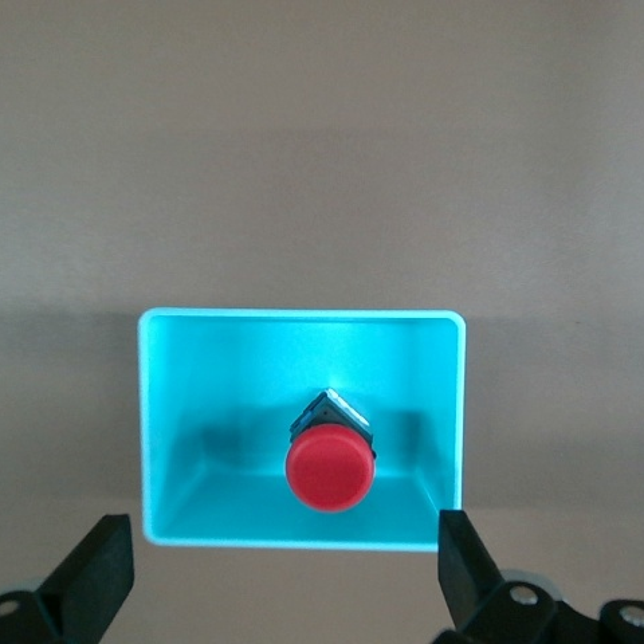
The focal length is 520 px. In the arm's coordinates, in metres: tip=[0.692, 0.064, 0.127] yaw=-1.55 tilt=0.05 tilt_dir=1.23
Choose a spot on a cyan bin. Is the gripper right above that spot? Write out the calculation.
Cyan bin: pixel (163, 417)
Spot straight below the gripper: (302, 463)
Offset right in the image ≈ -0.068 m
Offset up in the image ≈ 0.014 m
Image right, in the arm's axes = (cos(yaw), sin(yaw)) = (cos(-1.55), sin(-1.55)) = (0.021, -1.000)
Image up, in the arm's axes = (-sin(yaw), cos(yaw)) = (1.000, 0.021)
Move = offset right × image right + offset up × image up = -0.068 × (0.021, -1.000) + 0.014 × (1.000, 0.021) = (0.013, 0.068) m
Goal = tip + move = (0.692, 0.064) + (0.013, 0.068) = (0.705, 0.132) m
Distance to move = √(0.013² + 0.068²) = 0.069 m
Lined up (within 0.02 m)? 0.069 ≥ 0.02, so no
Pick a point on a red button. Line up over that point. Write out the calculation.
Red button: pixel (329, 467)
Spot straight below the gripper: (302, 463)
Offset right in the image ≈ 0.011 m
Offset up in the image ≈ -0.002 m
Image right, in the arm's axes = (cos(yaw), sin(yaw)) = (cos(-1.55), sin(-1.55)) = (0.021, -1.000)
Image up, in the arm's axes = (-sin(yaw), cos(yaw)) = (1.000, 0.021)
Move = offset right × image right + offset up × image up = 0.011 × (0.021, -1.000) + (-0.002) × (1.000, 0.021) = (-0.002, -0.011) m
Goal = tip + move = (0.692, 0.064) + (-0.002, -0.011) = (0.690, 0.053) m
Distance to move = √((-0.002)² + (-0.011)²) = 0.011 m
Already lined up (within 0.02 m)? 0.011 < 0.02, so yes
